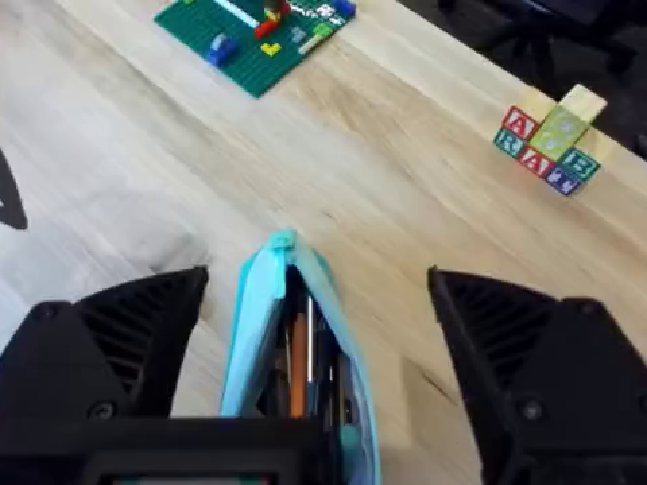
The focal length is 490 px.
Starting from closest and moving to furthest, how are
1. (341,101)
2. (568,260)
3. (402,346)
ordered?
1. (402,346)
2. (568,260)
3. (341,101)

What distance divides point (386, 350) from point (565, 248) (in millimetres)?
195

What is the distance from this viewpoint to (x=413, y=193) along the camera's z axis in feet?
1.549

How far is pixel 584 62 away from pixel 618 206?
4.631 feet

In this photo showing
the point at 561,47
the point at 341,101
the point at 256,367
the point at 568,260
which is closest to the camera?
the point at 256,367

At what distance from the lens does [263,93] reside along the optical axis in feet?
1.675

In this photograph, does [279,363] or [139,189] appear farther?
[139,189]

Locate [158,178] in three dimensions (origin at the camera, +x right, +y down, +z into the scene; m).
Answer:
(-0.157, -0.061, 0.466)

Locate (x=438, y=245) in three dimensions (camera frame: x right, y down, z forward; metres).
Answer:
(0.105, 0.003, 0.452)

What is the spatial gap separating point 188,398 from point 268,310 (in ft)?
0.418

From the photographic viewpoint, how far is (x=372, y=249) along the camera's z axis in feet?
1.469

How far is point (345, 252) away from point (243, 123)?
0.564 ft

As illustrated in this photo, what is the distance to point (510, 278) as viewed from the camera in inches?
17.43

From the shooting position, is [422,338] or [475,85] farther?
[475,85]

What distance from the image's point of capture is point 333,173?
477 mm

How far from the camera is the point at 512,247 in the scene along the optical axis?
1.493ft

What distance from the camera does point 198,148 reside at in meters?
0.481

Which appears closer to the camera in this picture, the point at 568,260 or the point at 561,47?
the point at 568,260

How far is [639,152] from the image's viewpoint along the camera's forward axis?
1.460 metres

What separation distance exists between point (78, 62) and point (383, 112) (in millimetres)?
327

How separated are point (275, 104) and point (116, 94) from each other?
0.539ft

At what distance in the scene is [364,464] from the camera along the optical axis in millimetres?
335

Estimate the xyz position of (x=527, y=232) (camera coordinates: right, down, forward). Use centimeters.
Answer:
(18.9, -1.0, 46.2)
